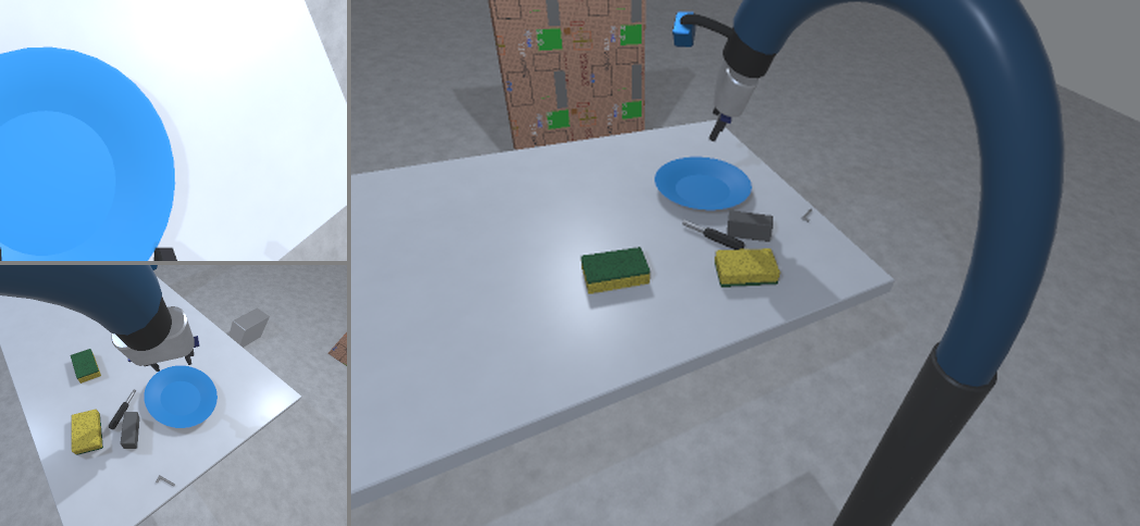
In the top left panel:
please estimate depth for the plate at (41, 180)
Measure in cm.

approx. 27.7cm

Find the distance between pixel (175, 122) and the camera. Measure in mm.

approx. 329mm

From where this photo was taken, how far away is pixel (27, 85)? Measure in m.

approx. 0.264m

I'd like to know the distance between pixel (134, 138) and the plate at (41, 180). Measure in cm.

approx. 7.2cm

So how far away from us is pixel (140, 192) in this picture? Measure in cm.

approx. 30.4cm

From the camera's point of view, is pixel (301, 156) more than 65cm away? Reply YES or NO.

NO

